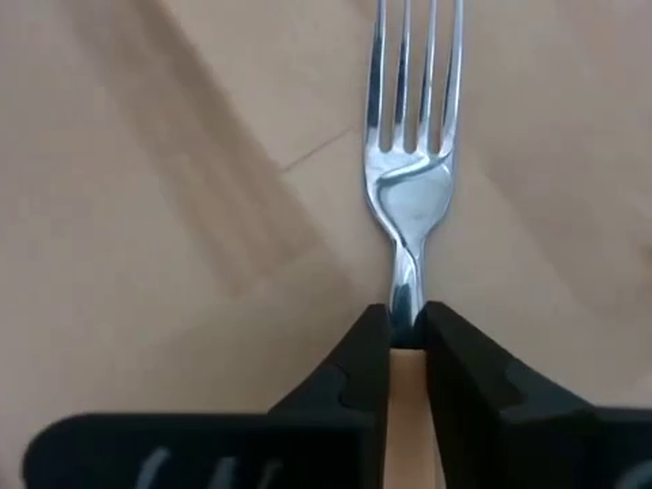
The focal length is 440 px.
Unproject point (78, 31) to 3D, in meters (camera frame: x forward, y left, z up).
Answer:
(0.119, 0.065, 0.056)

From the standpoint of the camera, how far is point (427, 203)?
10.9cm

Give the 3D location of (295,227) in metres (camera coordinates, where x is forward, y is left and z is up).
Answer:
(0.111, 0.007, 0.004)

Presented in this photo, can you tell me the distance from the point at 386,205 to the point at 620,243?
0.066 m

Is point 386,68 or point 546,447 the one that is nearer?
point 546,447

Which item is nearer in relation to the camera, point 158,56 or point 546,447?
point 546,447

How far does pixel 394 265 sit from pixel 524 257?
3.5 centimetres

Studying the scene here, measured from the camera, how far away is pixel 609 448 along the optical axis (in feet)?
0.109

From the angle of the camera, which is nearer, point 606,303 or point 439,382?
point 439,382

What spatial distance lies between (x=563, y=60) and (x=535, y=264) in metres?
0.058

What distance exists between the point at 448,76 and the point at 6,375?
0.133 m

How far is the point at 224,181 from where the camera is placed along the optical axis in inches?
4.46

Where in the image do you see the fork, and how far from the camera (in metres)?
(409, 163), 0.110 metres

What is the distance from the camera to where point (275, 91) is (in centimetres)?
11.6

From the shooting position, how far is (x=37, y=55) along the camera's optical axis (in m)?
0.118

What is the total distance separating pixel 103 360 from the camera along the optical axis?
0.108 meters

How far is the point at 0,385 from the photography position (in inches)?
4.26

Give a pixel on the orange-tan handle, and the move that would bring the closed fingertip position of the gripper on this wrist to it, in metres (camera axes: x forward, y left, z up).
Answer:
[409,419], offset (-0.010, -0.001, -0.021)

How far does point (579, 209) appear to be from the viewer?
0.374ft
